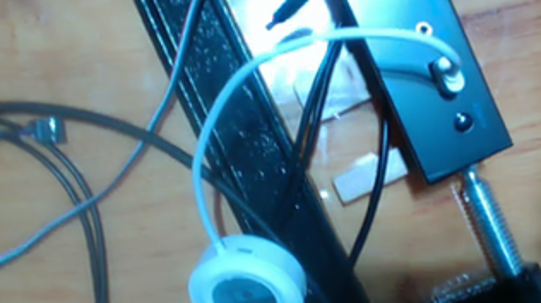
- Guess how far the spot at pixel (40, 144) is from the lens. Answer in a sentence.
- From where the picture was taken, the spot at pixel (40, 144) is about 43.5 cm away.
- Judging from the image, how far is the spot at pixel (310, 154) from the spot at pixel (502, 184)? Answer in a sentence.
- The actual distance between the spot at pixel (310, 154) and the spot at pixel (502, 184) is close to 10.7 cm.
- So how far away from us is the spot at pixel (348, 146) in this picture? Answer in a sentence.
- The camera sees the spot at pixel (348, 146) at a depth of 42.3 cm.
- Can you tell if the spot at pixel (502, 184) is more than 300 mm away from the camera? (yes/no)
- Yes.
